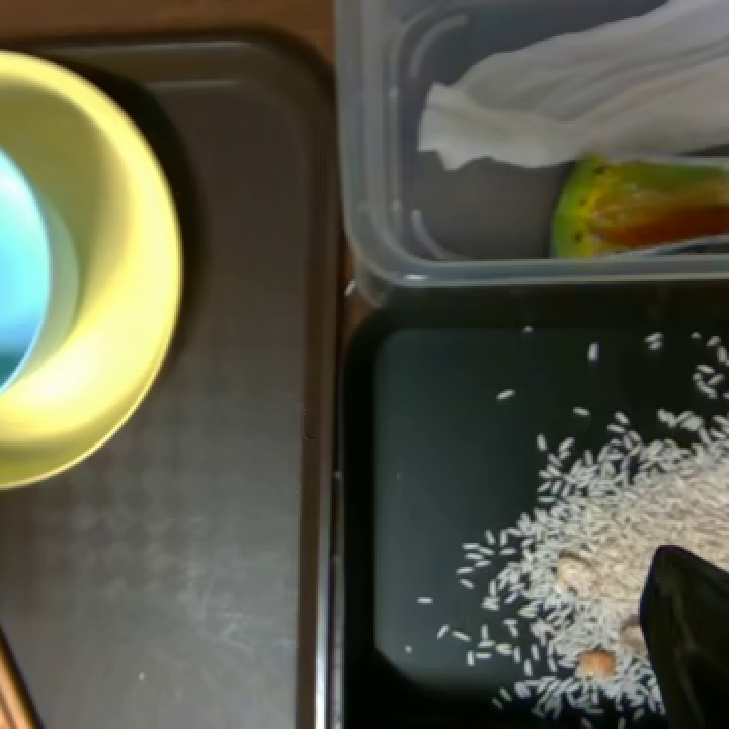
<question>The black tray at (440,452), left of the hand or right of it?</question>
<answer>To bring the tool in line with the black tray at (440,452), nudge it right.</answer>
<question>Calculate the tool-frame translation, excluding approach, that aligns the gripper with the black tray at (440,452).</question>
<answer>To line the gripper up with the black tray at (440,452) in its own frame, it should move 53 millimetres to the right and 77 millimetres down.</answer>
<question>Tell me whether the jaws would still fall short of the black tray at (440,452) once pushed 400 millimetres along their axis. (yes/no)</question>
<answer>No</answer>
